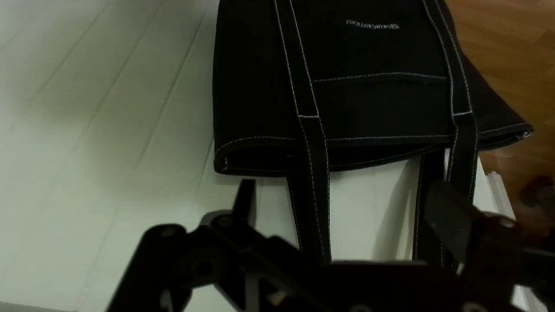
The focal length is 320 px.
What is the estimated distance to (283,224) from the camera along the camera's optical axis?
416 mm

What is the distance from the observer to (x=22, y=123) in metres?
0.420

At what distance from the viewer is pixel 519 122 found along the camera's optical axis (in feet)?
1.586

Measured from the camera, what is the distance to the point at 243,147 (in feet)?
1.153

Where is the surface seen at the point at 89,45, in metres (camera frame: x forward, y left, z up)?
(0.517, 0.308, 0.182)

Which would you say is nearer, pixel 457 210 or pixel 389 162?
pixel 457 210

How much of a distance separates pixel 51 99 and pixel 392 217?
0.507 meters

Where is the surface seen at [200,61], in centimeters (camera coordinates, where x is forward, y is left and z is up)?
(55.1, 13.6, 16.6)

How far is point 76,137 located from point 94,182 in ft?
0.245

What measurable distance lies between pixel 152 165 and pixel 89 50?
243 mm

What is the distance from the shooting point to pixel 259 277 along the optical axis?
93 mm

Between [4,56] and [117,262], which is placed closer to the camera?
[117,262]

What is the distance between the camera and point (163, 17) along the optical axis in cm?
59.2

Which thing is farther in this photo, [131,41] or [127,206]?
[131,41]

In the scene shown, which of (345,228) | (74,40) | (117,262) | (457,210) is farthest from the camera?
(74,40)

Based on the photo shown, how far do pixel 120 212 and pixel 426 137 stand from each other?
0.412 metres

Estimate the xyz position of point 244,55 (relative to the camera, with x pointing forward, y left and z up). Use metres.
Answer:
(0.411, 0.045, 0.132)

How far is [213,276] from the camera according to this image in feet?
0.381

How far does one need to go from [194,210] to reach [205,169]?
0.205ft

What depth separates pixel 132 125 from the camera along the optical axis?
0.454 metres

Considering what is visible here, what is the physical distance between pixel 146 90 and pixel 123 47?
10.4cm

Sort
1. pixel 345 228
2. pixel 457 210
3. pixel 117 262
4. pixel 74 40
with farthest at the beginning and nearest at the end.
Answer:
pixel 74 40 > pixel 345 228 > pixel 117 262 > pixel 457 210

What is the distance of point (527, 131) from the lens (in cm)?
49.2
